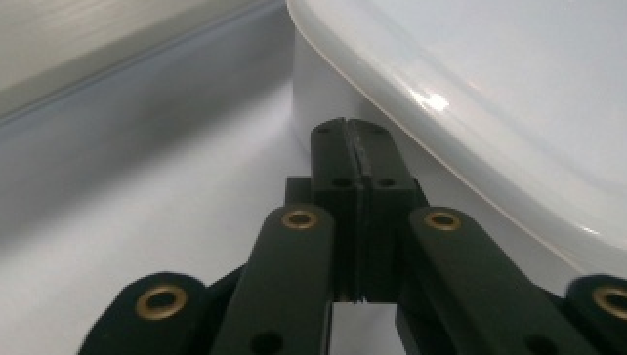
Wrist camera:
Let me know the depth of the spot at pixel (432, 338). (Unit: cm) Reply in plain English.
=> Approximately 7.2 centimetres.
Quick check: how far is the spot at pixel (26, 262) from the spot at pixel (303, 281), in cm? Reply in plain English.
=> It comes to 10.2 centimetres.
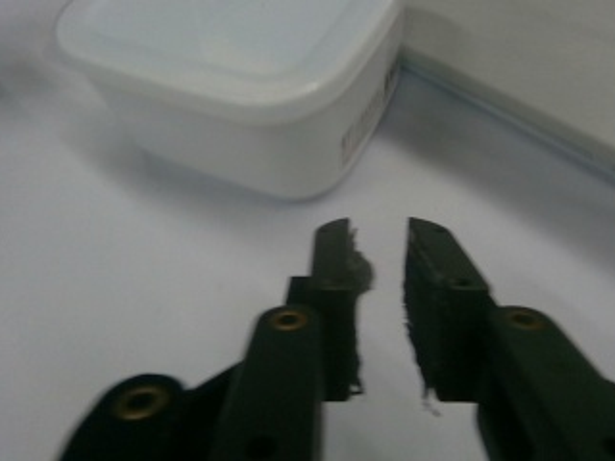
Let me know the depth of the spot at pixel (285, 191). (Unit: cm) Reply in plain English.
=> Approximately 18.4 centimetres.
Quick check: how far is the spot at pixel (85, 244) from the spot at pixel (181, 91), in cm? Reply in plain English.
=> It comes to 9.3 centimetres.
